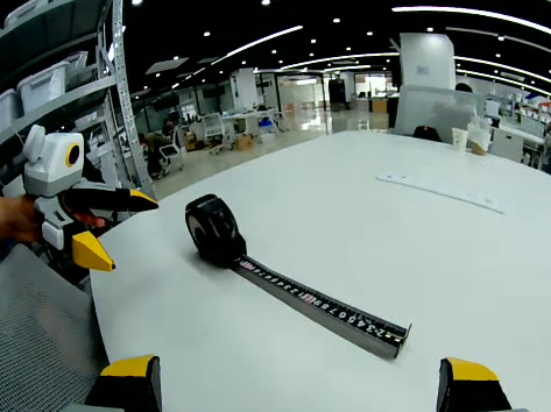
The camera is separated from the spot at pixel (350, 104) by 211 in.
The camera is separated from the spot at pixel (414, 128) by 41 in.
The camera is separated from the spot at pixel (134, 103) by 199 in.
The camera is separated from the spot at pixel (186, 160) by 182 in.
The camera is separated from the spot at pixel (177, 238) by 16 in.
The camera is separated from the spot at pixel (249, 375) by 7 in.
